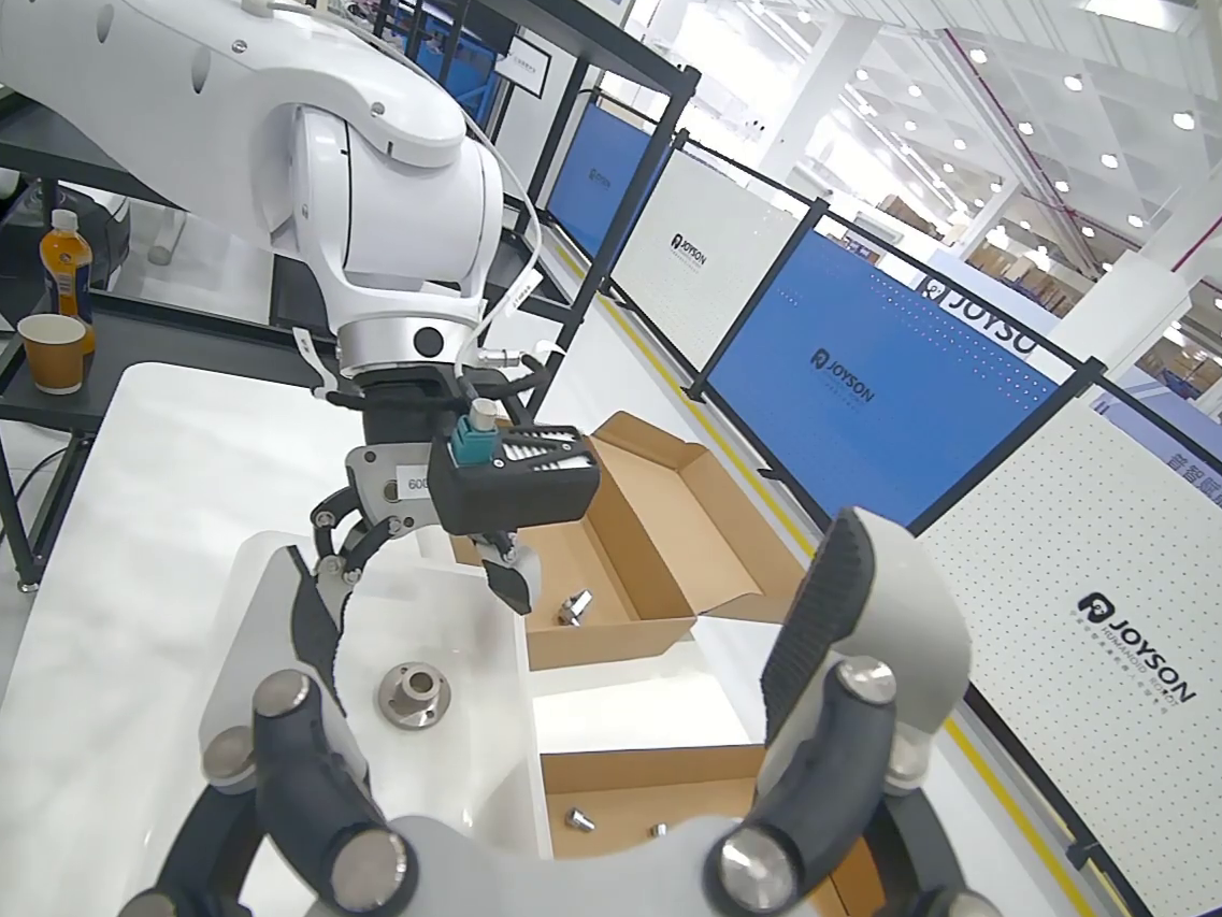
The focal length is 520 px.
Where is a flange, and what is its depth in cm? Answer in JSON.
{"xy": [413, 695], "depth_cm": 38.0}
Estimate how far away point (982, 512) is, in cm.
170.0
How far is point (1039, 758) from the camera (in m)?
1.539
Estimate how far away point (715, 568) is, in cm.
62.9
